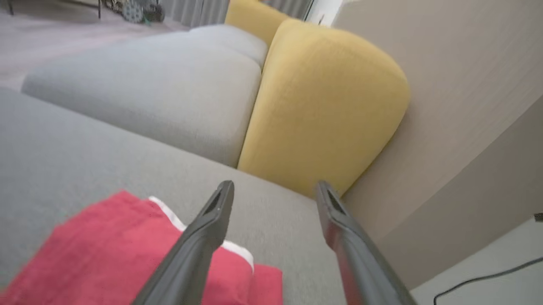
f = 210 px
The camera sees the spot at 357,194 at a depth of 0.549 metres.
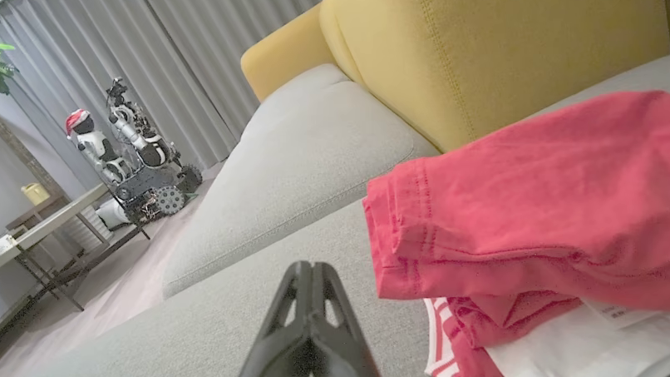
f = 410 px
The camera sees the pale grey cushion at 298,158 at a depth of 0.844 metres.
